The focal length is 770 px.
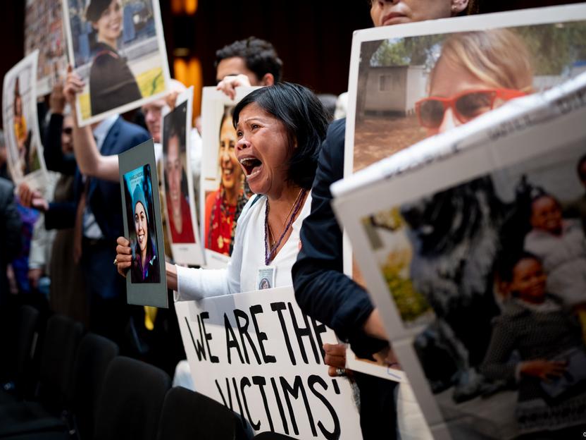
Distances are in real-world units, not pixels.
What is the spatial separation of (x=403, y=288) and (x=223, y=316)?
3.44ft

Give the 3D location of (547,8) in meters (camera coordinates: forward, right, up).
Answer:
(1.03, 0.34, 0.28)

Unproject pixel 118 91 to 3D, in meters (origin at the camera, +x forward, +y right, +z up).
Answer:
(2.89, -0.65, 0.48)

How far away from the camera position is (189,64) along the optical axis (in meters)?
9.40

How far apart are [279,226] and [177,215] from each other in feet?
3.58

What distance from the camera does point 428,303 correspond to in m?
0.86

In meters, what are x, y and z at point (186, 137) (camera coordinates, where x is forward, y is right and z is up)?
(2.73, -0.38, 0.29)

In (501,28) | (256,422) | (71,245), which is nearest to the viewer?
(501,28)

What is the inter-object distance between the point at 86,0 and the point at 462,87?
238cm

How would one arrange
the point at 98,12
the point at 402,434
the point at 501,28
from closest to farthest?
the point at 501,28, the point at 402,434, the point at 98,12

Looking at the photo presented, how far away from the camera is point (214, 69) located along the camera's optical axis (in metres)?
9.17

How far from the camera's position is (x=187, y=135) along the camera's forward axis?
8.90 ft

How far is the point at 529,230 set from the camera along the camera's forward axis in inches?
33.5

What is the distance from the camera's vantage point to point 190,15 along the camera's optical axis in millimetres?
9385

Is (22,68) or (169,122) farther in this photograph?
(22,68)

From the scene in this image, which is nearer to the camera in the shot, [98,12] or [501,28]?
[501,28]

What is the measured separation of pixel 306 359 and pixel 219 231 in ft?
3.21

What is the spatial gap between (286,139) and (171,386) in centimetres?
74

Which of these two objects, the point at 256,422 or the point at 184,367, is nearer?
the point at 256,422

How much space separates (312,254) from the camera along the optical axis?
1298 millimetres

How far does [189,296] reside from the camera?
81.1 inches

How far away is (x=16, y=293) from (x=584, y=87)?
5.48m

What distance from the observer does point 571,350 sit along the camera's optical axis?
88 cm
